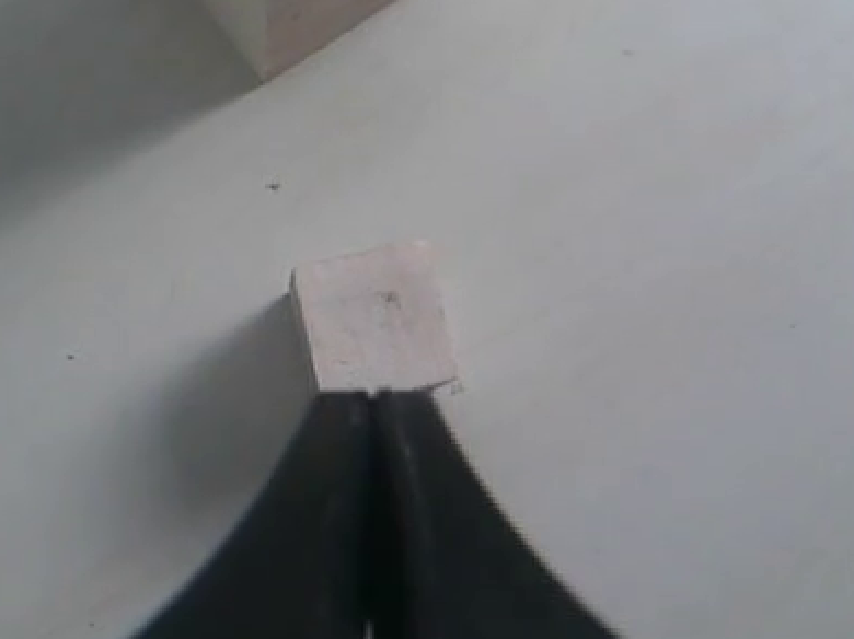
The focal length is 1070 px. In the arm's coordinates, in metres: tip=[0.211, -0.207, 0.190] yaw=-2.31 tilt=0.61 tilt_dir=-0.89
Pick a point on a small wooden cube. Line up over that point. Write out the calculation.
Small wooden cube: pixel (371, 320)
Where the gripper would land: (302, 457)
Gap right in the picture: about 0.017 m
Gap up in the picture: about 0.037 m
Picture right, in the arm's axes = (cos(yaw), sin(yaw)) = (cos(-2.31), sin(-2.31)) = (-0.674, -0.739)
Picture up, in the arm's axes = (-sin(yaw), cos(yaw)) = (0.739, -0.674)
Move = gap right * picture right + gap up * picture up = 0.017 * (-0.674, -0.739) + 0.037 * (0.739, -0.674) = (0.016, -0.038) m
Goal = tip + move = (0.211, -0.207) + (0.016, -0.038) = (0.227, -0.245) m
Distance to move = sqrt(0.016^2 + (-0.038)^2) = 0.041 m
Lined up before the move (within 0.02 m)? 0.041 >= 0.02, so no
